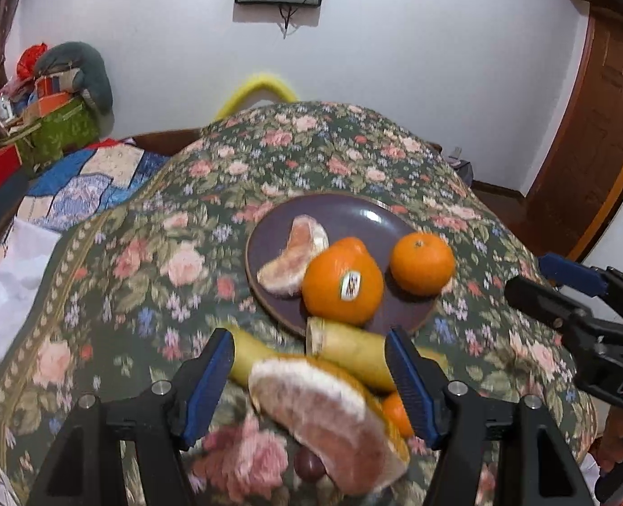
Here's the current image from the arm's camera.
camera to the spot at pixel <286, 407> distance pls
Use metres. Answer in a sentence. The spot at pixel <286, 407> appears at a camera distance of 0.143 metres.
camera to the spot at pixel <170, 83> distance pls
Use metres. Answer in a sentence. The spot at pixel <170, 83> appears at a camera distance of 1.120 metres.
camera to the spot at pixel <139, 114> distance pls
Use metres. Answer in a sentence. The spot at pixel <139, 114> appears at a camera distance of 1.199 metres.
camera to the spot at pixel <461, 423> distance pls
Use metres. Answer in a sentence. The spot at pixel <461, 423> appears at a camera distance of 0.055 metres.
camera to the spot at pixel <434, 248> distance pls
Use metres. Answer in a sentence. The spot at pixel <434, 248> appears at a camera distance of 0.238 metres.
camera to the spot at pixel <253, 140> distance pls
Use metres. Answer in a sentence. The spot at pixel <253, 140> appears at a camera distance of 0.528 metres.
